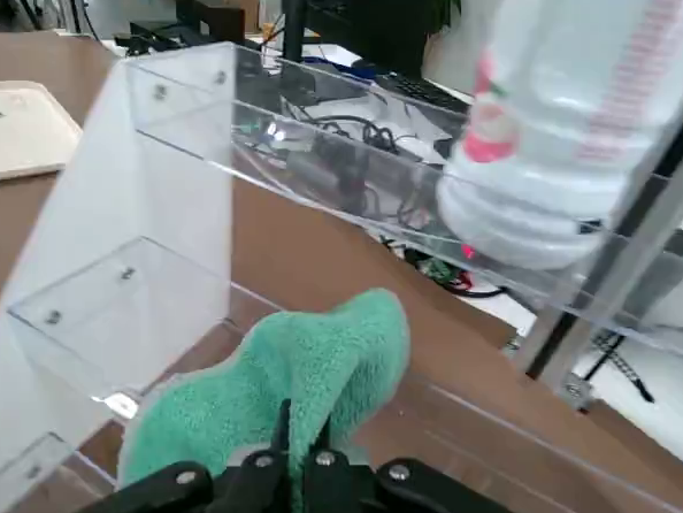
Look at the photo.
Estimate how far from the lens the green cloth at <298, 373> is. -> About 13.9 cm.
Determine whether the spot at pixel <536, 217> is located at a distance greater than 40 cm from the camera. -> No.
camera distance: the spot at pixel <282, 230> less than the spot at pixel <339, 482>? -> No.
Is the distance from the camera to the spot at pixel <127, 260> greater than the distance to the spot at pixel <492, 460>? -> No.
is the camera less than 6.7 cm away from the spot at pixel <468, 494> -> No.
